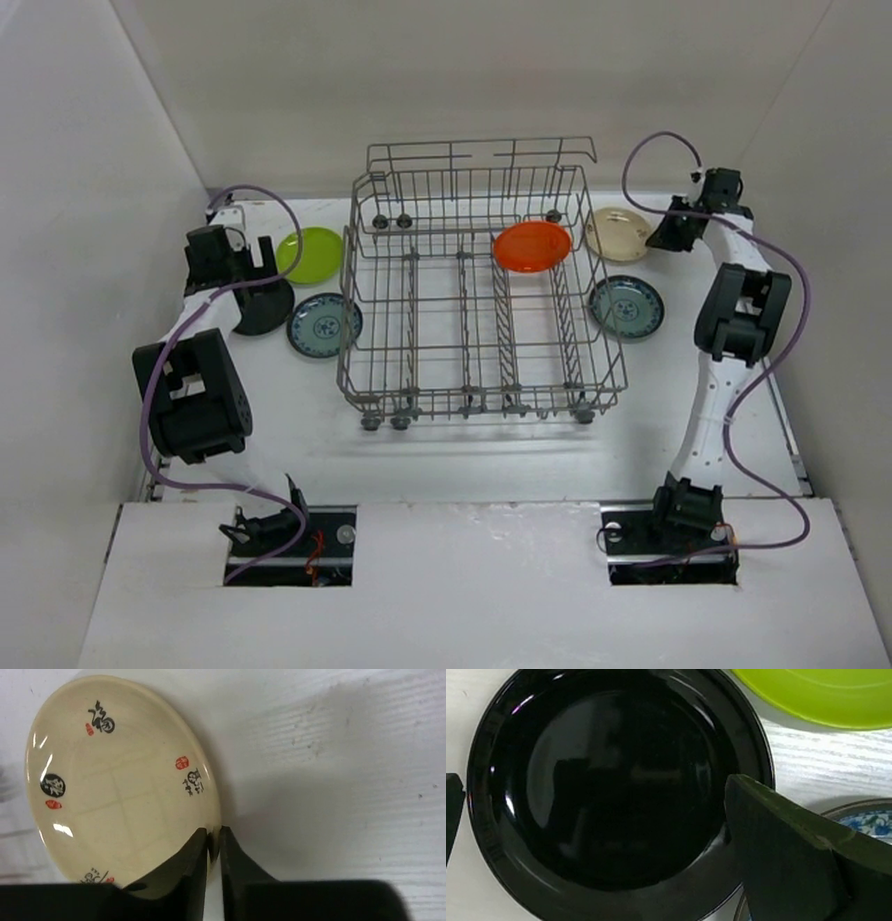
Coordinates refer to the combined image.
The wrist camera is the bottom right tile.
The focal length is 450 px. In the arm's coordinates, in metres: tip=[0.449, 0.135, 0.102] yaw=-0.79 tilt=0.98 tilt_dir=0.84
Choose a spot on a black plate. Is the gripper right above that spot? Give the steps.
Black plate: at (613, 782)
Spot straight below the gripper: (618, 782)
Offset right in the picture ≈ -0.002 m
Offset up in the picture ≈ 0.001 m
Picture right, in the arm's axes = (cos(yaw), sin(yaw)) = (cos(-0.79), sin(-0.79)) = (0.704, -0.710)
Picture up, in the arm's axes = (-sin(yaw), cos(yaw)) = (0.710, 0.704)
Move = offset right × picture right + offset up × picture up = -0.002 × (0.704, -0.710) + 0.001 × (0.710, 0.704) = (-0.001, 0.002) m
Goal = tip + move = (0.449, 0.135) + (-0.001, 0.002) = (0.448, 0.137) m
Distance to move = √((-0.001)² + 0.002²) = 0.002 m
Lined up (within 0.02 m)? 0.002 < 0.02, so yes
